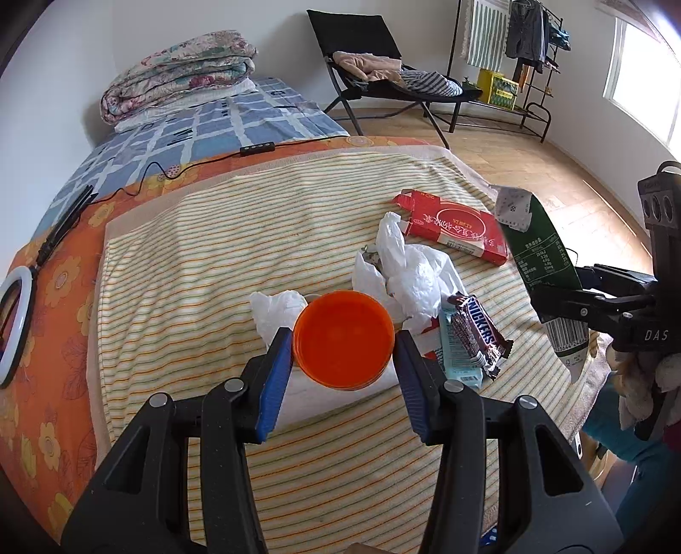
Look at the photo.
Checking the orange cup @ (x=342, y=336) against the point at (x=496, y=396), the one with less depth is the orange cup @ (x=342, y=336).
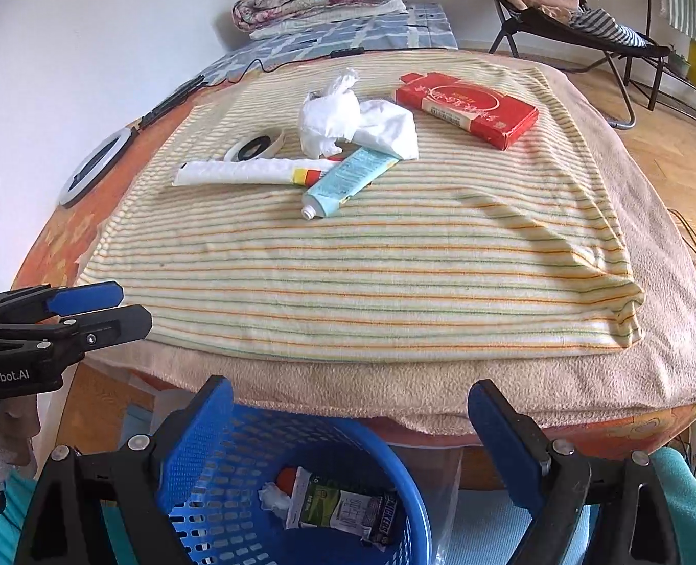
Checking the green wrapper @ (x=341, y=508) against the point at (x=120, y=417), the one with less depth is the green wrapper @ (x=341, y=508).
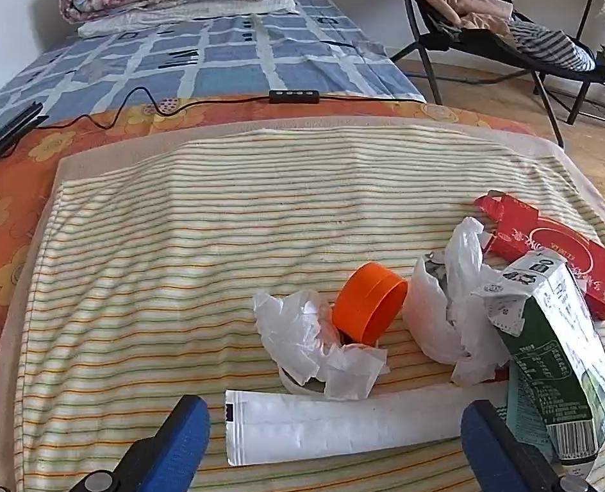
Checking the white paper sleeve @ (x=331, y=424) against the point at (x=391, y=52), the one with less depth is the white paper sleeve @ (x=331, y=424).
